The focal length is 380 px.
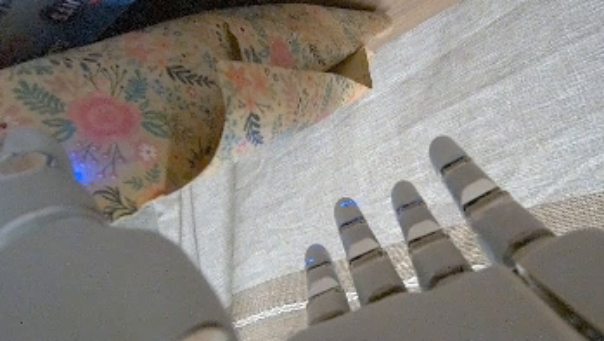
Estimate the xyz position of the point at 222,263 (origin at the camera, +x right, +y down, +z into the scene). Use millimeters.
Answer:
(-160, 180, 805)

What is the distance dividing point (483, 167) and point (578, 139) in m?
0.096

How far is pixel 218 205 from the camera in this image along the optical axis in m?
0.796

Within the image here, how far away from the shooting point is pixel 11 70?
15.8 cm

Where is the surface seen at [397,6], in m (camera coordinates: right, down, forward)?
(0.104, -0.160, 0.414)

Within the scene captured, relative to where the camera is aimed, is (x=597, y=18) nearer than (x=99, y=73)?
No

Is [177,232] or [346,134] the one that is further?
[177,232]

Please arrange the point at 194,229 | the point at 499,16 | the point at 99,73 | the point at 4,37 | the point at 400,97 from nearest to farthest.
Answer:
the point at 99,73
the point at 4,37
the point at 499,16
the point at 400,97
the point at 194,229

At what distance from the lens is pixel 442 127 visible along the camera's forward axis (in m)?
0.462

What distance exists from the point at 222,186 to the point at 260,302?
0.222 metres

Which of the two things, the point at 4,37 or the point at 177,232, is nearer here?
the point at 4,37

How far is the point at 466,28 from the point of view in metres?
0.436

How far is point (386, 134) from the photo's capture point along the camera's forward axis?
0.518 m

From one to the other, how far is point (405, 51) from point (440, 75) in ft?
0.191

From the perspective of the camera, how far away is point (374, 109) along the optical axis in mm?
530

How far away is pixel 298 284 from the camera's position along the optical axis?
65.3cm

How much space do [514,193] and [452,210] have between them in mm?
76

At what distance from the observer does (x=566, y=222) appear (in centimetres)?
36.8

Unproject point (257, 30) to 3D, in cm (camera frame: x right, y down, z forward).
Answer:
(-2.4, -7.3, 23.1)

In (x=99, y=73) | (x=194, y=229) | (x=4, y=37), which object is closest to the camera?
(x=99, y=73)

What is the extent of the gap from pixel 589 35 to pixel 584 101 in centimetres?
5.6

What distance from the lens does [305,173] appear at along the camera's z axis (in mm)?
625
